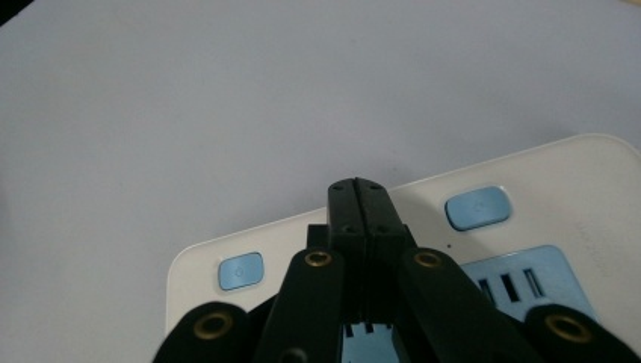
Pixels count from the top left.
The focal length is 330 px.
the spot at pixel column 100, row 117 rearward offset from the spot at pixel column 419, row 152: 3.2 inches
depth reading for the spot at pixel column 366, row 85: 6.8 inches
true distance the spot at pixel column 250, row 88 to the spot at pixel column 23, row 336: 7.2 inches
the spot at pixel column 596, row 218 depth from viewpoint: 3.7 inches
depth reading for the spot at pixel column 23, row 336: 6.9 inches
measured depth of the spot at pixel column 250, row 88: 7.7 inches
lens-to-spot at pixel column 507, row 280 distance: 3.7 inches
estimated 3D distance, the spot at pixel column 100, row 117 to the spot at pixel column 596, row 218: 10.9 inches
